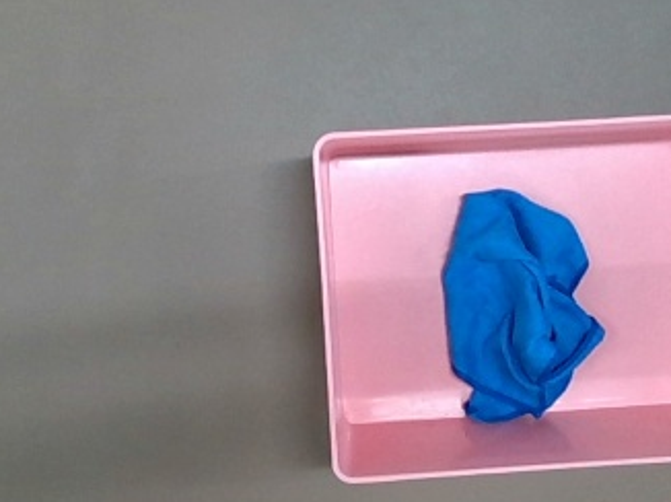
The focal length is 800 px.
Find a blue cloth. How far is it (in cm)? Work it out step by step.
Pixel: (517, 264)
Edges: (504, 190), (538, 414)
Size in pixels = sqrt((538 - 504)^2 + (414 - 190)^2) = 227 px
Real size ≈ 17.2 cm
Distance from the camera = focal length * real size / size in pixels = 800 * 17.2 / 227 = 60.6 cm
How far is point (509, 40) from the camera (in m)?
0.605
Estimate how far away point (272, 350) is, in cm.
63.1
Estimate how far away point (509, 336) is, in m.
0.601
